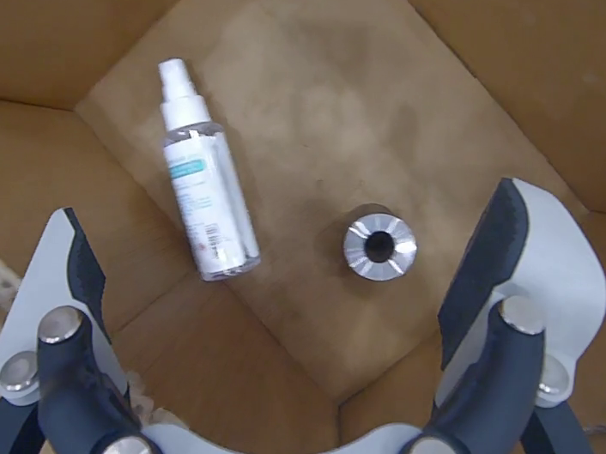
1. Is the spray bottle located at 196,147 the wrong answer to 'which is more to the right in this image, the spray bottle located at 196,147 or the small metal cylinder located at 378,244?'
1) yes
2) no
1) yes
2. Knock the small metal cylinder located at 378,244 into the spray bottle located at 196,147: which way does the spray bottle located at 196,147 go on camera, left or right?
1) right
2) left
2) left
